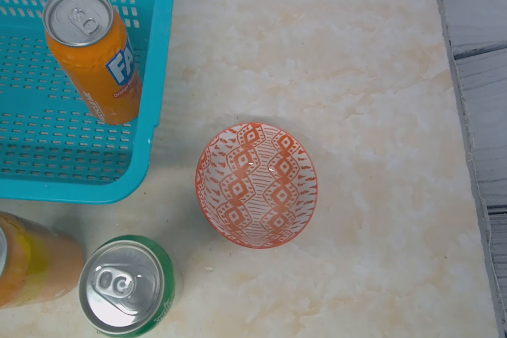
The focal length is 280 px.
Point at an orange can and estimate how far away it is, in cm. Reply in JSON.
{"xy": [89, 44], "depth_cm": 21.6}
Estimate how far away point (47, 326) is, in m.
0.27
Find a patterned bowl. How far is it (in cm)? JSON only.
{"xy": [256, 182], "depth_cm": 30.4}
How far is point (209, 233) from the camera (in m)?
0.30
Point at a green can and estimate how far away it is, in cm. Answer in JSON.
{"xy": [130, 281], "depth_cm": 17.8}
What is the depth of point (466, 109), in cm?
36.4
